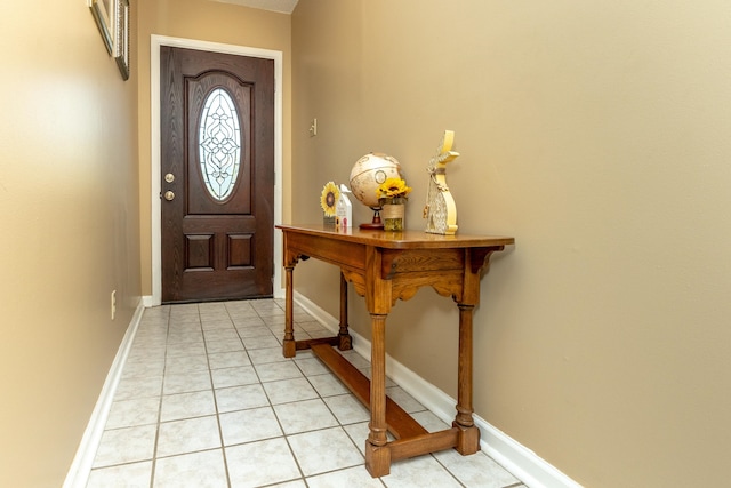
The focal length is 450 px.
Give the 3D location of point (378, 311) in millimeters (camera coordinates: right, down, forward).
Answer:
(39, 200, 1338)

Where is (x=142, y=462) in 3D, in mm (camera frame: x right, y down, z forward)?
(-699, 683, 1409)

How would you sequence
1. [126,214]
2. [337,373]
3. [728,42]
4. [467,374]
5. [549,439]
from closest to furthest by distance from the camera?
[728,42] < [549,439] < [467,374] < [337,373] < [126,214]

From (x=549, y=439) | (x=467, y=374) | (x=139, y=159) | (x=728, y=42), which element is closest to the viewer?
(x=728, y=42)

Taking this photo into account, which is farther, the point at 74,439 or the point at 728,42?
the point at 74,439

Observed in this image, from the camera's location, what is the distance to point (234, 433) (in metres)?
1.59

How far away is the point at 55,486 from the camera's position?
3.60 feet

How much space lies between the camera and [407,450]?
4.64ft

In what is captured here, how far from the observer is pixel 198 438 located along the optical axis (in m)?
1.56

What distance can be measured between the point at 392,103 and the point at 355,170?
393 mm

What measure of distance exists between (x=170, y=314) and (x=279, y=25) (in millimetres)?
2563

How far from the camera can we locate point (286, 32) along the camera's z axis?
3.90 metres

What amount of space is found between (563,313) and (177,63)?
3534mm

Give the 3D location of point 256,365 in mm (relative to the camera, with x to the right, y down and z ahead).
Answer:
(-557, 618, 2299)

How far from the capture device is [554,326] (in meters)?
1.24

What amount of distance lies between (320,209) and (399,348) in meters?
1.44

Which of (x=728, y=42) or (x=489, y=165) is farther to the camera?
(x=489, y=165)

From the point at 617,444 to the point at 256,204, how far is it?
10.9 ft

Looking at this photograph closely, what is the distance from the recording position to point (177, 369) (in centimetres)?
222

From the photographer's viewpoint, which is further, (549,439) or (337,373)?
(337,373)

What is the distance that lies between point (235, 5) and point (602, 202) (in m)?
3.64

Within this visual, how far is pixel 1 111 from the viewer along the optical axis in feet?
2.70

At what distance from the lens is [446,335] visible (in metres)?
1.73
